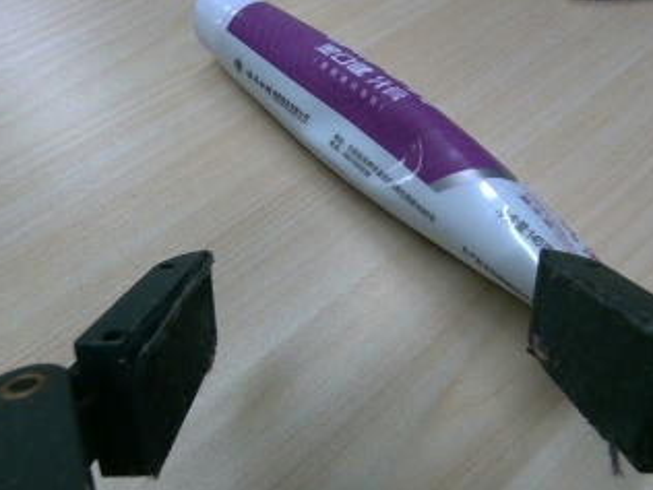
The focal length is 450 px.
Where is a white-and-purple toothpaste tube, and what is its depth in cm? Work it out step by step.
Position in the image: (391, 145)
Edges: (354, 182), (418, 96)
Span in pixels = √((418 − 354)² + (182 − 96)²) = 107 px
Actual span ≈ 3.4 cm
Distance = focal length × actual span ÷ span in pixels = 450 × 3.4 ÷ 107 = 14.3 cm
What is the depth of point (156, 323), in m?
0.07
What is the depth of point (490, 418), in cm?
11.8
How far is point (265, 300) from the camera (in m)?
0.14
